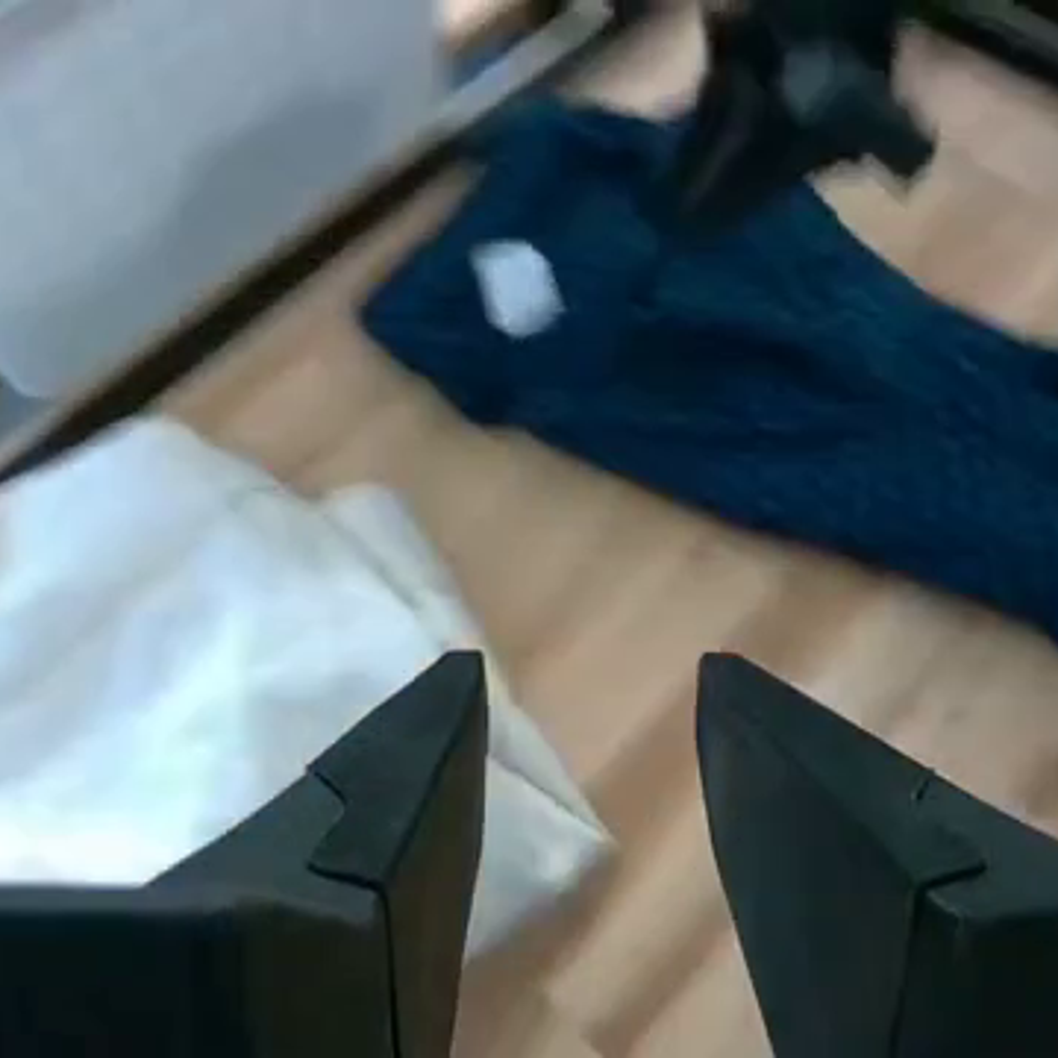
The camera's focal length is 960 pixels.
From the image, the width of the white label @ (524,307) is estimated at 4 centimeters.
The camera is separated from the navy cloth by 51 centimeters.
